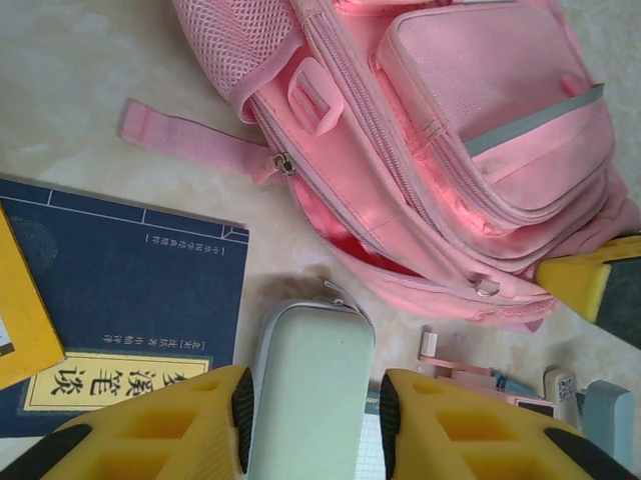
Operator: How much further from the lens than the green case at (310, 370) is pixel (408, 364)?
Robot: 0.090 m
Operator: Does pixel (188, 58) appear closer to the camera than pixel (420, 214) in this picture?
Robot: No
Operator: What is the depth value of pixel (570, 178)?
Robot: 0.244 m
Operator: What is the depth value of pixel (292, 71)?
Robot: 0.202 m
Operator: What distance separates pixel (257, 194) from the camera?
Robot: 0.280 m
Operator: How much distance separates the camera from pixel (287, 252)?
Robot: 0.287 m
